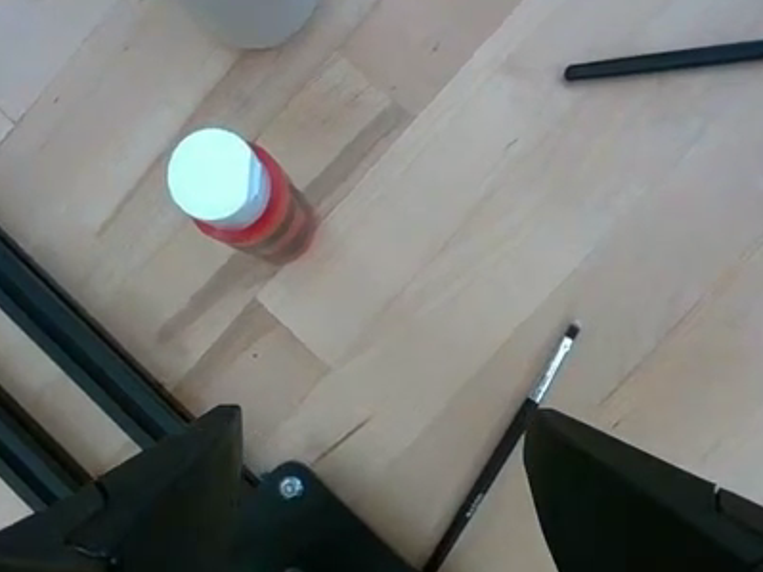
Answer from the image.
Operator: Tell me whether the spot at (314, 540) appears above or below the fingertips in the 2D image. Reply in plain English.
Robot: In the 2D image, the spot at (314, 540) is below the fingertips.
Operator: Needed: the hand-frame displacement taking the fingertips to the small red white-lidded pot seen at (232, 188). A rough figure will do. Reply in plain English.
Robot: 0.04 m left, 0.03 m up and 0.09 m forward to reach the small red white-lidded pot.
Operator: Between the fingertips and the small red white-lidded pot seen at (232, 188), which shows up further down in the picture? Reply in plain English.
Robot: In the picture, the fingertips appear further down.
